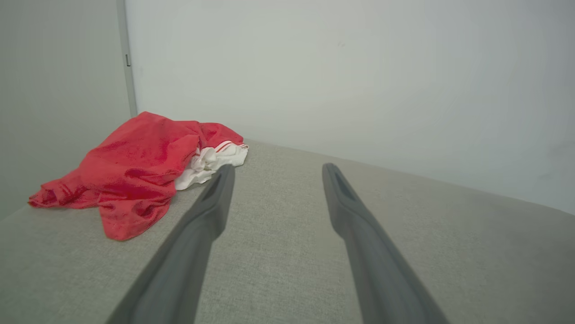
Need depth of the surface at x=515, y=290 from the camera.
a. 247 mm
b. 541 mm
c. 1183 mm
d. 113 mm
a
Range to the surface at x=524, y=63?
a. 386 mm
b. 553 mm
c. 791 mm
b
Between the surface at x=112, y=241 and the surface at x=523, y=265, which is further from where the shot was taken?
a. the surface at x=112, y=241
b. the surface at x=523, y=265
b
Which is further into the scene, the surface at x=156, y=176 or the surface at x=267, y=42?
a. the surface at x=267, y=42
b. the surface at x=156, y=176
a
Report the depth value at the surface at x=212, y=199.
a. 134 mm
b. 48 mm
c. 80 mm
c
